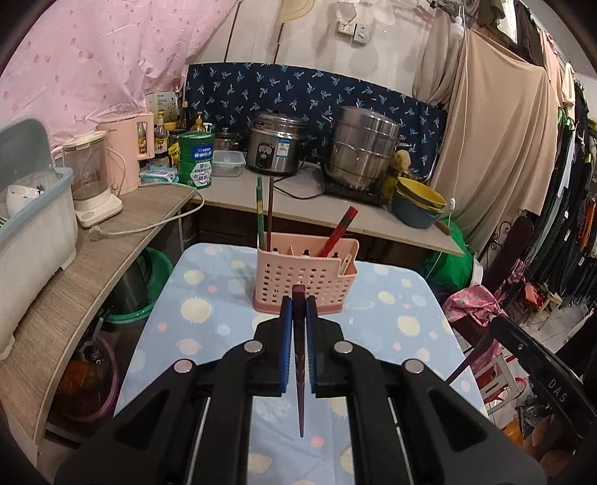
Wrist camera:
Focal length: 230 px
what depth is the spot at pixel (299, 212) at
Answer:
Roughly 0.728 metres from the viewpoint.
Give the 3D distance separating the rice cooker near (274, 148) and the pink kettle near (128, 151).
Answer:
Straight line: 0.561 metres.
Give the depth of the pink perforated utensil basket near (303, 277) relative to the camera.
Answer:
The pink perforated utensil basket near (303, 277) sits about 0.387 metres away.
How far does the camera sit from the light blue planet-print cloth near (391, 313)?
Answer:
Maybe 0.479 metres.
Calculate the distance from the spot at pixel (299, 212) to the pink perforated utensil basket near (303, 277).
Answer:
My estimate is 0.375 metres.
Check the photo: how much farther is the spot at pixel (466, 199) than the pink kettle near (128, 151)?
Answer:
Depth difference is 0.577 metres.
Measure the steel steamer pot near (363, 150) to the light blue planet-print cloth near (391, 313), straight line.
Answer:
They're about 0.591 metres apart.
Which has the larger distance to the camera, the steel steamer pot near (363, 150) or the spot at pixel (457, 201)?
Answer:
The spot at pixel (457, 201) lies farther out.
